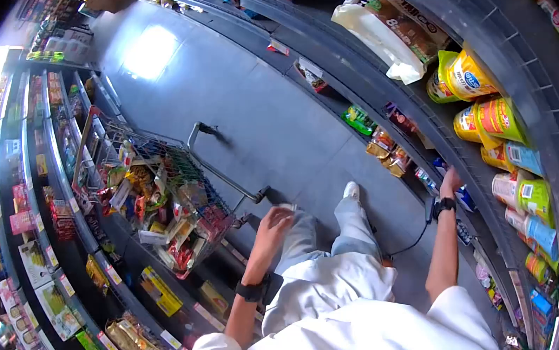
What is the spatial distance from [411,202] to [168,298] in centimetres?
137.7

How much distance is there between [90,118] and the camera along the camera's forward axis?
1282mm

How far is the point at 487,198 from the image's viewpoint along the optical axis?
34.3 cm

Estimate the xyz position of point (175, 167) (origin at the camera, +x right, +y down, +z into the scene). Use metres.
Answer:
(-0.449, -0.040, 0.848)

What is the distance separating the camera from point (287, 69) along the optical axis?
44.33 inches

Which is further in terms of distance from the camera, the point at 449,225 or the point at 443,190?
the point at 443,190

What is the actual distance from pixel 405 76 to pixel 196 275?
46.13 inches

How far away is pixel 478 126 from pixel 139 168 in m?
1.029

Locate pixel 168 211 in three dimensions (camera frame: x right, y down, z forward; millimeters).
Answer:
(-441, 137, 766)

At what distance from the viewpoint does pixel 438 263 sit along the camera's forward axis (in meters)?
0.333

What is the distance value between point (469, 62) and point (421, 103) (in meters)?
0.180

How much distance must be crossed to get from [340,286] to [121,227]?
1083 mm

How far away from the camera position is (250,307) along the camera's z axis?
357mm

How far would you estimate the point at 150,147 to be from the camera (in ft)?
2.651

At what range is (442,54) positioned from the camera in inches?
10.14

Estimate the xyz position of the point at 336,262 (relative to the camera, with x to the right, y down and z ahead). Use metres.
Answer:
(0.123, 0.189, 0.430)

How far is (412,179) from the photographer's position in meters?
0.970

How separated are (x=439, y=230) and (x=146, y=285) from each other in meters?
1.245

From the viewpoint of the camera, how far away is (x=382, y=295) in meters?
0.331
